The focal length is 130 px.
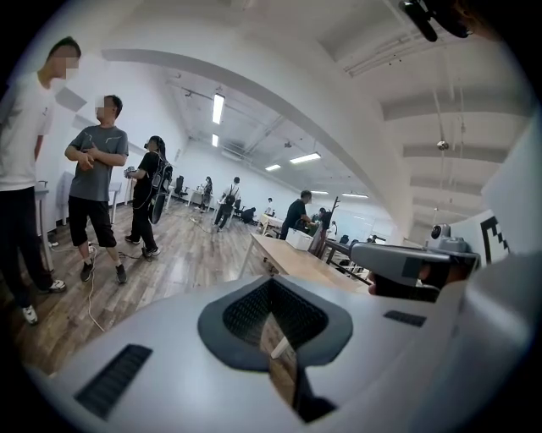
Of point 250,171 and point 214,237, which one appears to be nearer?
point 214,237

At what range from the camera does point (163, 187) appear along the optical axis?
1396mm

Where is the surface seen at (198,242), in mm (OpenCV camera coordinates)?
(-1527, 601, 2433)

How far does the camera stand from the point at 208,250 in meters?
2.286

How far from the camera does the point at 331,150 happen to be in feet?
4.996

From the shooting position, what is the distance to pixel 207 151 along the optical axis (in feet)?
17.789

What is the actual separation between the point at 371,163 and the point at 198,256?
10.817 feet

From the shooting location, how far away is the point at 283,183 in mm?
6786

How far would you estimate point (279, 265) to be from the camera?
1.014m

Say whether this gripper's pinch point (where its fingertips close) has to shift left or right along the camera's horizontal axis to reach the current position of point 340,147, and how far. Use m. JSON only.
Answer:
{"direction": "right", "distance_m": 0.860}

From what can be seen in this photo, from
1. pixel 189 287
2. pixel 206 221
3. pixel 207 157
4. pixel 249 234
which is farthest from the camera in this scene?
pixel 207 157

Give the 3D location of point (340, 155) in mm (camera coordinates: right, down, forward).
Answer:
(959, -821, 1559)

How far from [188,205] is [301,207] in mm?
5158

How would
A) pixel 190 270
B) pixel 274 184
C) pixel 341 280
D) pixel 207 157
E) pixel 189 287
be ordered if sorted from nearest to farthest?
1. pixel 341 280
2. pixel 189 287
3. pixel 190 270
4. pixel 207 157
5. pixel 274 184

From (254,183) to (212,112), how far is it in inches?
146.94

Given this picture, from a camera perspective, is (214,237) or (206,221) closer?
(214,237)

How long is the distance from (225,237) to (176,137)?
4140 mm

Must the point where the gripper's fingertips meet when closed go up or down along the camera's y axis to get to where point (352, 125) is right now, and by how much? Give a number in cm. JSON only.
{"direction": "up", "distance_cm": 125.2}

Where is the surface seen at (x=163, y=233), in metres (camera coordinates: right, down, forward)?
(-2.116, 0.396, 2.060)

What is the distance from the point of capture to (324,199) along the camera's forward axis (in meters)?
6.379

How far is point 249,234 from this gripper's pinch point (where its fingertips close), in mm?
4637

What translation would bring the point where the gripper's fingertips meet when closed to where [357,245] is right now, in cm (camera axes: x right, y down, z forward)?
(8.0, -2.1, 0.2)

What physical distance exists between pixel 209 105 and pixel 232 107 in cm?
78.7

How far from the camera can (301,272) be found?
98.9 centimetres

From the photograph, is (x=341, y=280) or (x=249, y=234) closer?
(x=341, y=280)

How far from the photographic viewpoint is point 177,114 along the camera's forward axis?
280.3 centimetres

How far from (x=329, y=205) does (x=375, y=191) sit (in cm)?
406.8
